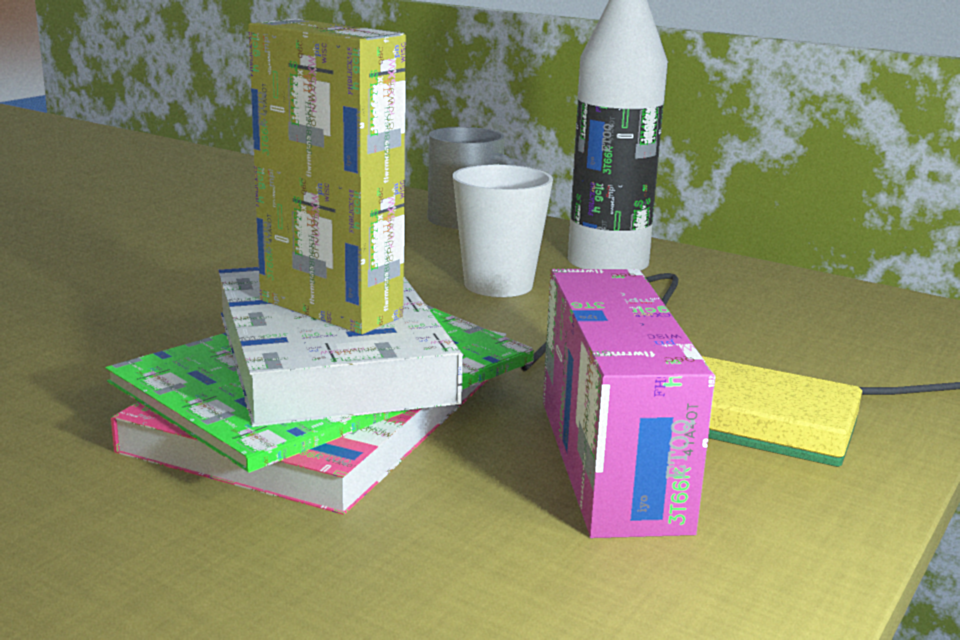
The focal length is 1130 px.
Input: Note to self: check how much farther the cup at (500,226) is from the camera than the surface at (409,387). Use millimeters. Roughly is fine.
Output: 255
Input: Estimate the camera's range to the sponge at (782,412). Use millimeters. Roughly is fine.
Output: 708
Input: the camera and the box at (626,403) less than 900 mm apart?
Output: yep
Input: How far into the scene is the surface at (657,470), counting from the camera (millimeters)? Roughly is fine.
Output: 600
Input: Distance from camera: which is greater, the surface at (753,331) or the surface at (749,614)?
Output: surface at (753,331)
